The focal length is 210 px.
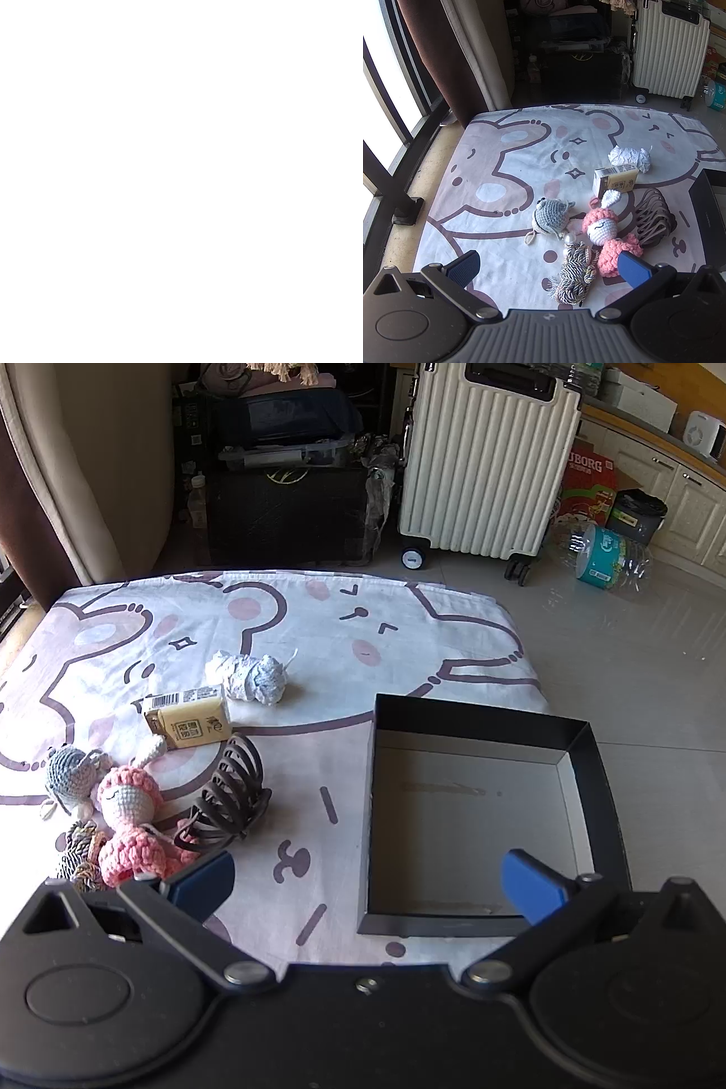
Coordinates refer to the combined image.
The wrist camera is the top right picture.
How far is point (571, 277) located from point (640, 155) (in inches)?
10.08

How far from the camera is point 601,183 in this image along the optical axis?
1.081 feet

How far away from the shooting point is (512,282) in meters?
0.283

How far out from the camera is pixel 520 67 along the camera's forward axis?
88.4cm

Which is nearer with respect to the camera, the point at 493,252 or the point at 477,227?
the point at 493,252

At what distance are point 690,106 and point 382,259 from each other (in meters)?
1.435

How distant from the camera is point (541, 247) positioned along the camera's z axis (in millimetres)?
314

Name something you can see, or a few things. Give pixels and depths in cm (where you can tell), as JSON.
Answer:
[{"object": "crumpled white wad", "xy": [631, 157], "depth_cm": 36.6}, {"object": "black open box", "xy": [710, 220], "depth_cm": 26.4}, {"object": "brown coiled hair tie", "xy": [654, 219]}, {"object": "pink crochet doll", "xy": [605, 232], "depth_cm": 27.3}, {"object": "grey crochet toy", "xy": [550, 216], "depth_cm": 29.4}, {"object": "tan small carton", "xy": [615, 179], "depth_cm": 32.6}]

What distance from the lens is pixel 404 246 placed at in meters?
0.398

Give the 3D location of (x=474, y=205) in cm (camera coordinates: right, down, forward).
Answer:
(-13.6, 4.4, 38.4)

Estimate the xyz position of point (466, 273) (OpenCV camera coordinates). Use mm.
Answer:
(-46, 53, 107)

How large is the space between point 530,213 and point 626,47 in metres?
0.916

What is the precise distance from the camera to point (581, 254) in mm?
271

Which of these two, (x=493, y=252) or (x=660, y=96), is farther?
(x=660, y=96)

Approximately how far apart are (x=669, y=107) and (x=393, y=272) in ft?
3.729

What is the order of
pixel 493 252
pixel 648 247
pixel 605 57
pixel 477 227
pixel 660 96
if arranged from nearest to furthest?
1. pixel 648 247
2. pixel 493 252
3. pixel 477 227
4. pixel 605 57
5. pixel 660 96

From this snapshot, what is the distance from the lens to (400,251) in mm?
391

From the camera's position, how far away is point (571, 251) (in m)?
0.274
